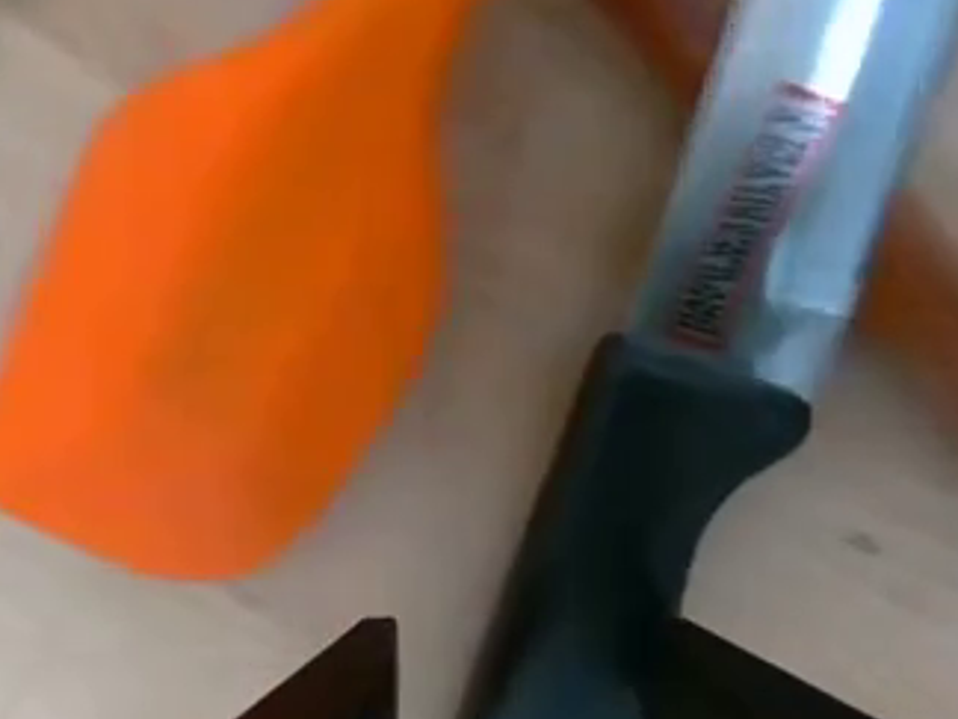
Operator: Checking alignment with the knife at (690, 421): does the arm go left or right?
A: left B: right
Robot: B
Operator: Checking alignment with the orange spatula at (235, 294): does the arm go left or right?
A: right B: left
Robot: B
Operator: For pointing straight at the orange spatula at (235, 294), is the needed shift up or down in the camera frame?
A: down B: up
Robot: B
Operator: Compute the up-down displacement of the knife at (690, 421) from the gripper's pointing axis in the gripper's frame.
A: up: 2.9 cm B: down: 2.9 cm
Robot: A
